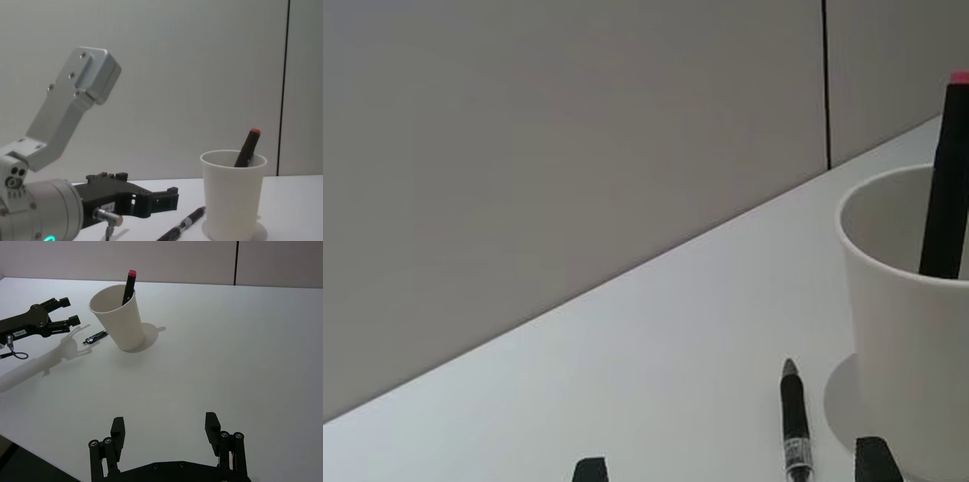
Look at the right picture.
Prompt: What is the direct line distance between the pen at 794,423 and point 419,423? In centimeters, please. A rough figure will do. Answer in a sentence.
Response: The direct distance between the pen at 794,423 and point 419,423 works out to 20 centimeters.

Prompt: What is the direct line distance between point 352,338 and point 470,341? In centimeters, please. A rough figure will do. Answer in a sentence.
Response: The direct distance between point 352,338 and point 470,341 works out to 7 centimeters.

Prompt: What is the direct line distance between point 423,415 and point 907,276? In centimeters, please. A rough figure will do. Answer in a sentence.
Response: The direct distance between point 423,415 and point 907,276 works out to 27 centimeters.

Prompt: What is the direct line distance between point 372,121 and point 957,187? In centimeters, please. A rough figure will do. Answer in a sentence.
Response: The direct distance between point 372,121 and point 957,187 works out to 28 centimeters.

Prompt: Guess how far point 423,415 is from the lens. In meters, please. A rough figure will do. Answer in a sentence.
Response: From the lens, point 423,415 is about 0.33 meters away.

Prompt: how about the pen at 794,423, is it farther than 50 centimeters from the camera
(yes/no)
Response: no

